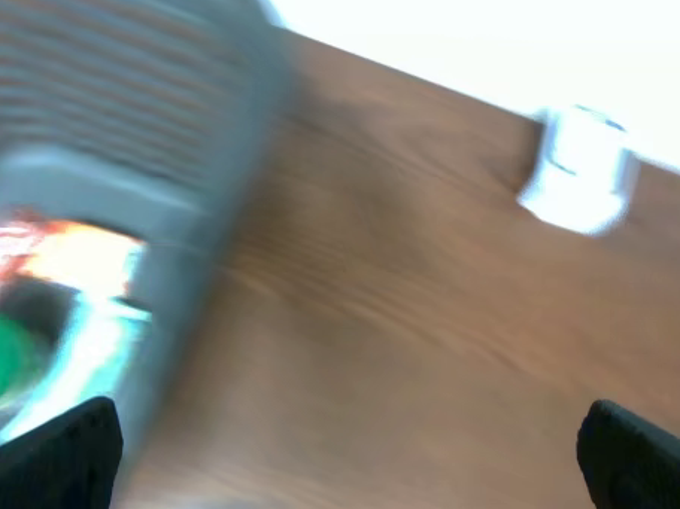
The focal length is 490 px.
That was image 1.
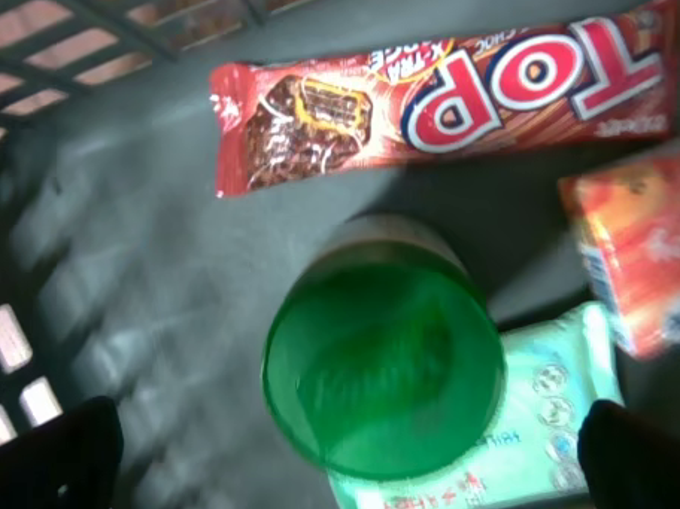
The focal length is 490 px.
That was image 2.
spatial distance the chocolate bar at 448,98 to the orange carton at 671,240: 9.4 cm.
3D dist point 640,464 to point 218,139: 18.2 cm.
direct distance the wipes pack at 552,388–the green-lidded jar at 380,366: 9.9 cm.
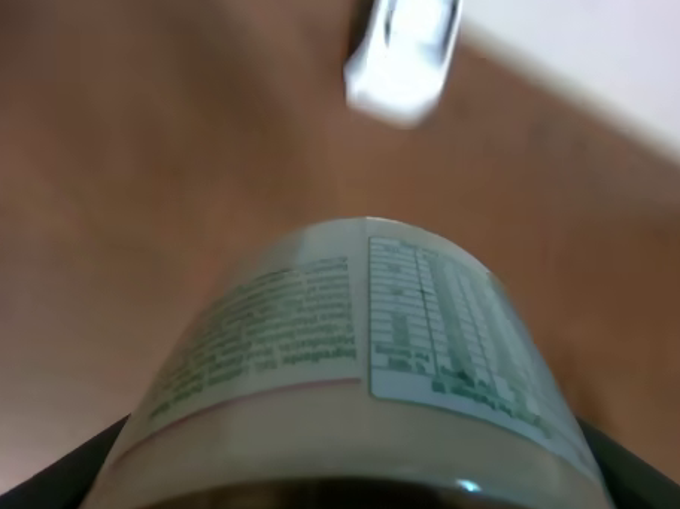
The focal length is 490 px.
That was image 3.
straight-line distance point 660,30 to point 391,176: 34.2 cm.
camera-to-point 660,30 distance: 52.8 cm.
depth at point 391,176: 52.3 cm.
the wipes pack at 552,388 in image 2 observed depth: 18.9 cm.
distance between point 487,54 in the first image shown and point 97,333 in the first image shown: 52.1 cm.
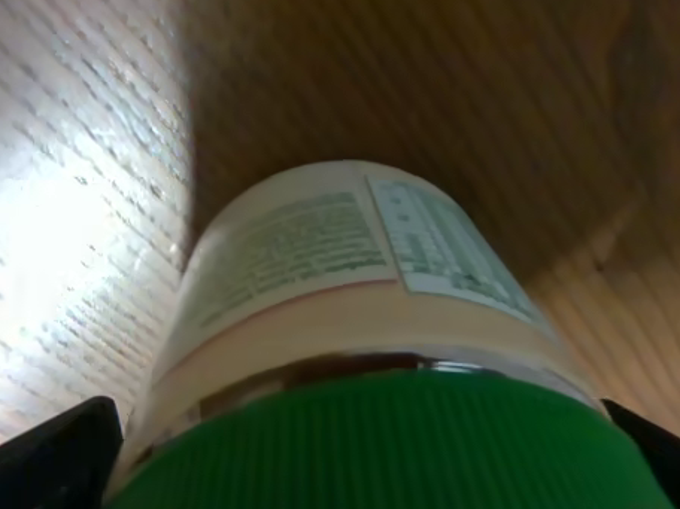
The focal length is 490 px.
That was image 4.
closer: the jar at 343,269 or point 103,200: The jar at 343,269.
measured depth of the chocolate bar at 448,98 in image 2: 17.8 cm.
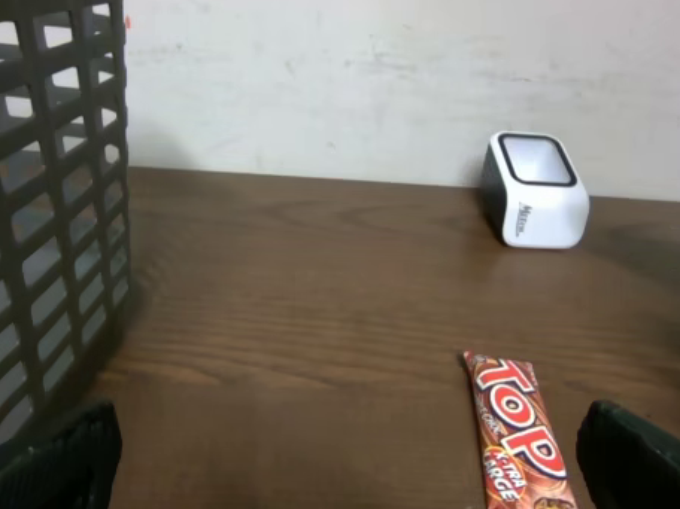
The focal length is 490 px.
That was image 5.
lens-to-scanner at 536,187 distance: 48.0 cm.
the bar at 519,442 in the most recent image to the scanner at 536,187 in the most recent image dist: 28.5 cm.
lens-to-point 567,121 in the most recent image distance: 58.3 cm.
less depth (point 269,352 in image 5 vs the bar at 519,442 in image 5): The bar at 519,442 in image 5.
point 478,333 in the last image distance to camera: 38.1 cm.
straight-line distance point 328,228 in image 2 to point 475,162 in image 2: 6.6 cm.
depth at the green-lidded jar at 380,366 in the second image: 12.6 cm.
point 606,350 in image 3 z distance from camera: 64.7 cm.
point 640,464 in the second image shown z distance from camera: 7.7 cm.
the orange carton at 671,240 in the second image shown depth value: 16.9 cm.
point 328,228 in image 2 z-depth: 20.8 cm.
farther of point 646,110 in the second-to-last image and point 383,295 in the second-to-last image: Point 646,110 in the second-to-last image.
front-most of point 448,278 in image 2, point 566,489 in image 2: Point 448,278 in image 2.
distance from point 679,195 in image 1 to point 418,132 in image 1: 37.8 cm.
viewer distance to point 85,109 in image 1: 43.0 cm.
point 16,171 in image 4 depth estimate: 9.4 cm.
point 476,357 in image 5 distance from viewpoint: 33.9 cm.
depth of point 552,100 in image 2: 17.5 cm.
